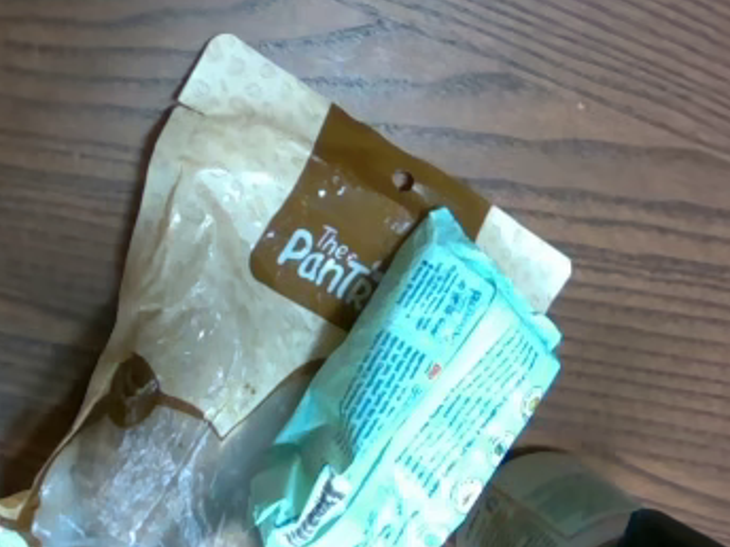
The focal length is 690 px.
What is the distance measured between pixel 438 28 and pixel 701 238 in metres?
0.133

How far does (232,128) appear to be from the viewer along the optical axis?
20.8cm

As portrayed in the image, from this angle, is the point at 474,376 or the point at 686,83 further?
the point at 686,83

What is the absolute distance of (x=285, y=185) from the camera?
0.212 meters

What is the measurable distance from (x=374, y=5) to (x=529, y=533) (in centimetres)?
18.2

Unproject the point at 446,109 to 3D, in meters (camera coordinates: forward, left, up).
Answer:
(0.242, -0.026, 0.055)

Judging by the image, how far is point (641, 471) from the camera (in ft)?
1.010

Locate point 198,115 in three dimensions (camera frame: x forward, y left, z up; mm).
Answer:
(210, 52, 49)

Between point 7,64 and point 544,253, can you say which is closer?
point 7,64

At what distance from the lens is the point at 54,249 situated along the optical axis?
21.0 cm

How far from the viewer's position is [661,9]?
259mm

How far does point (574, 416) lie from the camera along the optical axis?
290 mm

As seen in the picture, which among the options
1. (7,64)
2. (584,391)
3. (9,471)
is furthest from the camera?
(584,391)

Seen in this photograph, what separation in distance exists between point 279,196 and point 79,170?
6.4 centimetres

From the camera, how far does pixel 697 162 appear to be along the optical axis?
0.278m

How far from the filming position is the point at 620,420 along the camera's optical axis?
29.8cm

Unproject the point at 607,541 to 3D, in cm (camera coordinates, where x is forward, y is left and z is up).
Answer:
(22.8, -7.5, -8.5)

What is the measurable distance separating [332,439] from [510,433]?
6.5 cm

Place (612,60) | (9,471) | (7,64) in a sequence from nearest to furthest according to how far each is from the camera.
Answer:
(7,64) < (9,471) < (612,60)

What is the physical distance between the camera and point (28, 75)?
19.7 centimetres

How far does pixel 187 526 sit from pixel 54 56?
152 millimetres

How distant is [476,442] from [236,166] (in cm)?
11.8

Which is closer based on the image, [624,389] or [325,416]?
[325,416]
